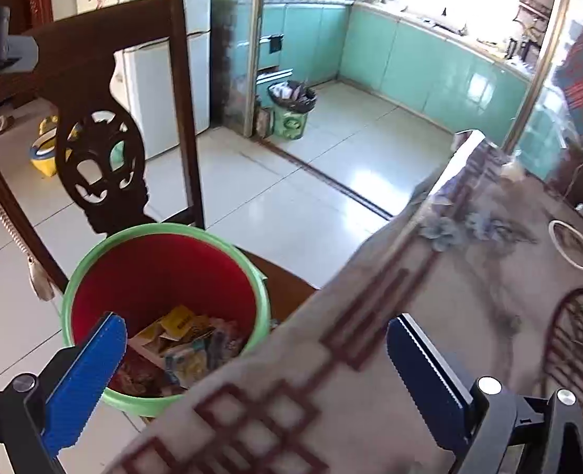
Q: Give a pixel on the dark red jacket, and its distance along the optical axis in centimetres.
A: I don't see any dark red jacket in this image.
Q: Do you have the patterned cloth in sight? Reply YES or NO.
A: YES
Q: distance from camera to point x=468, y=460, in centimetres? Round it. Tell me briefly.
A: 5 cm from the camera.
